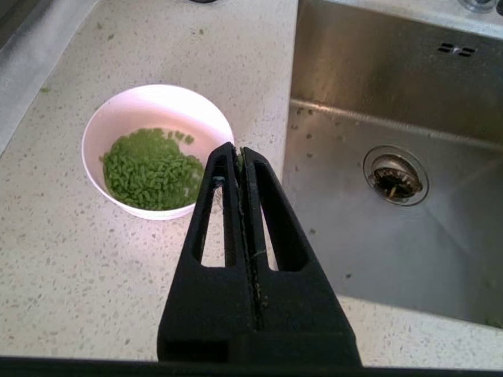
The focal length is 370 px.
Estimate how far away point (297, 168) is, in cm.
55.5
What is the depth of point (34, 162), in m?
0.312
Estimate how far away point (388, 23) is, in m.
0.481
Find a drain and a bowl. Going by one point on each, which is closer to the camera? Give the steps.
Drain: pixel (396, 178), depth: about 56.2 cm
Bowl: pixel (160, 106), depth: about 30.6 cm
Comparison: 30.6 < 56.2
Answer: bowl
